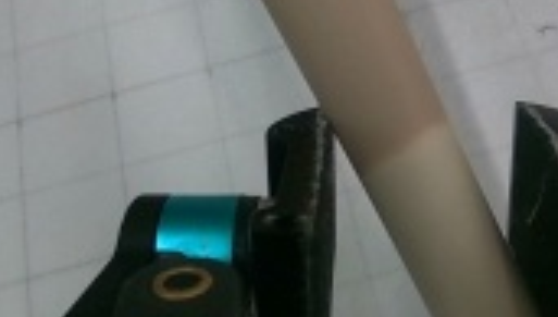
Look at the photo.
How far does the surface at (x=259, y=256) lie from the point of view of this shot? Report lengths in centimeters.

7.2

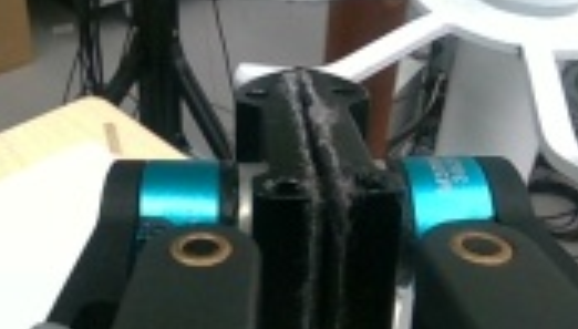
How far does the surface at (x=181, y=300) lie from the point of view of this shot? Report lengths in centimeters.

6.1

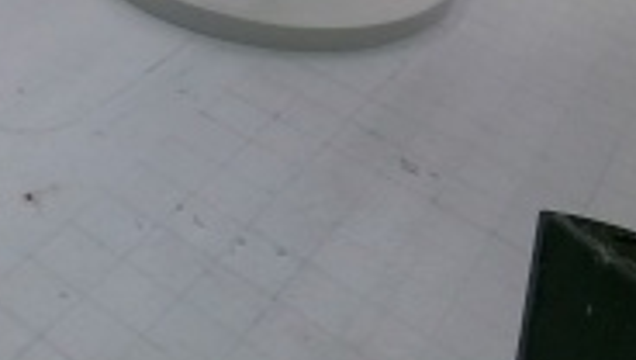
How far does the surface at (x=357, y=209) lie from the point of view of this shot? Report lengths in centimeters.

28.3

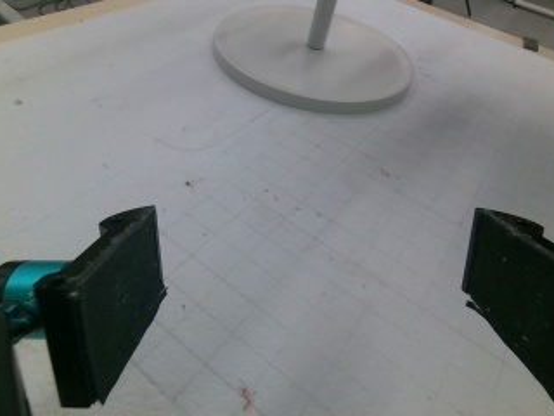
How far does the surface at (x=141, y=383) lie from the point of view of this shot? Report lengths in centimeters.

16.6

